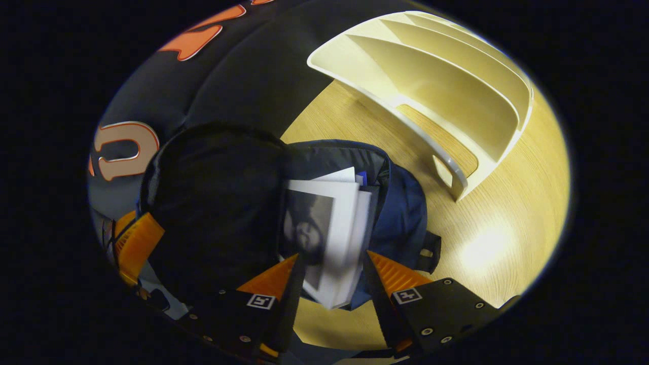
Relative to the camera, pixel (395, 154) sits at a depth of 25 centimeters.
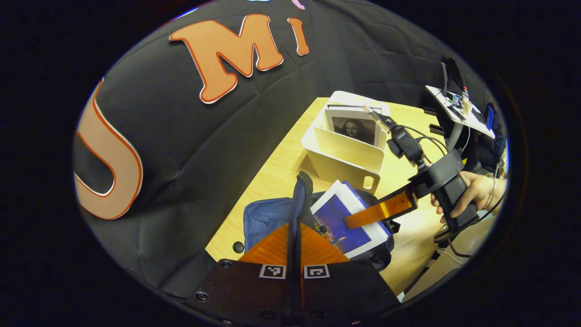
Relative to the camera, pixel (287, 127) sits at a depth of 68 centimeters.
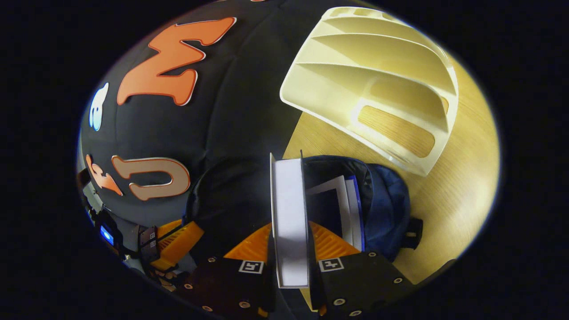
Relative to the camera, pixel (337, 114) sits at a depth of 27 centimeters.
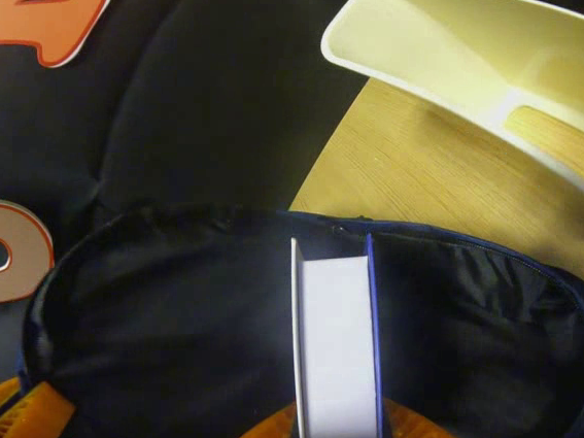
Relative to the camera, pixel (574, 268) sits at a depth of 17 centimeters.
